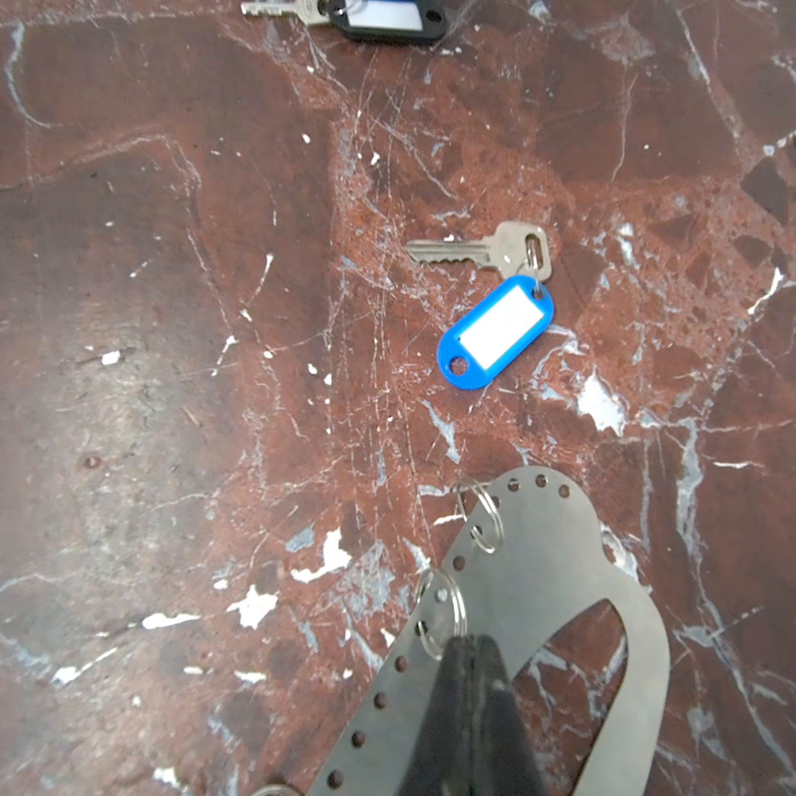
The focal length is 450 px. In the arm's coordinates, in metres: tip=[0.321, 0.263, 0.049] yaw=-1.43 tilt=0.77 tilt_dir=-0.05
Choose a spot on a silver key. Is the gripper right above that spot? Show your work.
Silver key: at (514, 250)
Going straight down, the gripper lands at: (436, 625)
Gap right in the image ≈ 0.028 m
Gap up in the image ≈ 0.119 m
Image right, in the arm's axes = (cos(yaw), sin(yaw)) = (cos(-1.43), sin(-1.43)) = (0.140, -0.990)
Image up, in the arm's axes = (-sin(yaw), cos(yaw)) = (0.990, 0.140)
Move = gap right × image right + gap up × image up = 0.028 × (0.140, -0.990) + 0.119 × (0.990, 0.140) = (0.122, -0.011) m
Goal = tip + move = (0.321, 0.263) + (0.122, -0.011) = (0.443, 0.252) m
Length of the move = √(0.122² + (-0.011)²) = 0.122 m
Lined up (within 0.02 m)? 0.122 ≥ 0.02, so no
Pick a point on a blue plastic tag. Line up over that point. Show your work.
Blue plastic tag: at (510, 319)
Going straight down, the gripper lands at: (436, 625)
Gap right in the image ≈ 0.025 m
Gap up in the image ≈ 0.092 m
Image right, in the arm's axes = (cos(yaw), sin(yaw)) = (cos(-1.43), sin(-1.43)) = (0.140, -0.990)
Image up, in the arm's axes = (-sin(yaw), cos(yaw)) = (0.990, 0.140)
Move = gap right × image right + gap up × image up = 0.025 × (0.140, -0.990) + 0.092 × (0.990, 0.140) = (0.095, -0.012) m
Goal = tip + move = (0.321, 0.263) + (0.095, -0.012) = (0.416, 0.251) m
Length of the move = √(0.095² + (-0.012)²) = 0.096 m
Lined up before the move (within 0.02 m)? 0.096 ≥ 0.02, so no
